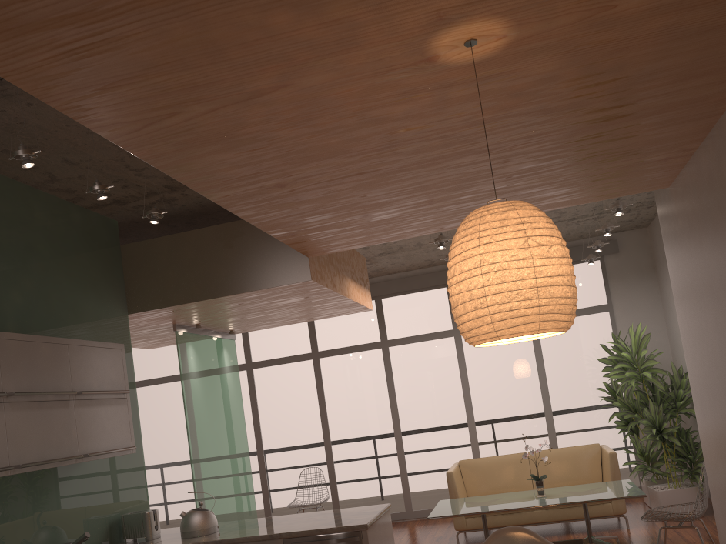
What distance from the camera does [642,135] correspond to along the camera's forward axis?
141 inches

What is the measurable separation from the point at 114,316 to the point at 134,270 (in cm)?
44

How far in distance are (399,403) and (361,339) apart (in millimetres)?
1047

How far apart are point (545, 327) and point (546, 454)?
6019 millimetres

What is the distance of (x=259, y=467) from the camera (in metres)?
9.56

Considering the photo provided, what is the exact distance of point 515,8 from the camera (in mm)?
2244

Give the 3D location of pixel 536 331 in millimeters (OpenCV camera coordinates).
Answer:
(530, 180, 2056)

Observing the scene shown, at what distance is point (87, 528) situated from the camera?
4428mm

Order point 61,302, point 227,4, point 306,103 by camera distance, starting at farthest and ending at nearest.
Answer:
point 61,302
point 306,103
point 227,4

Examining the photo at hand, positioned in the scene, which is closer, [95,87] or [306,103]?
[95,87]

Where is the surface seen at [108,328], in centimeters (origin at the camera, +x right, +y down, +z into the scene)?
(-194, 43, 518)

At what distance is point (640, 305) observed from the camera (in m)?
8.75

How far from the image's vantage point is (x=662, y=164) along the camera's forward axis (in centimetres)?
413

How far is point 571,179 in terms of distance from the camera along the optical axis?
13.7 ft

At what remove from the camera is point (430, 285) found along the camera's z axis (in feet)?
30.8

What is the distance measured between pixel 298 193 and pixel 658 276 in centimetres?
647

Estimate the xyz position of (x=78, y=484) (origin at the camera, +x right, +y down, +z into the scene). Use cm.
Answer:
(-191, 142, 444)

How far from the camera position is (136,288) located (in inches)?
216

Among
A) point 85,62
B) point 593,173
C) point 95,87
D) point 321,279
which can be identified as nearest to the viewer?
point 85,62

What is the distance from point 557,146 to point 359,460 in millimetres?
6640

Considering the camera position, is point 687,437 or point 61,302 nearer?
point 61,302

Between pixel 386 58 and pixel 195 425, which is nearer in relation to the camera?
pixel 386 58

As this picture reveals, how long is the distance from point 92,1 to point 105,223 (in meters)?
3.79
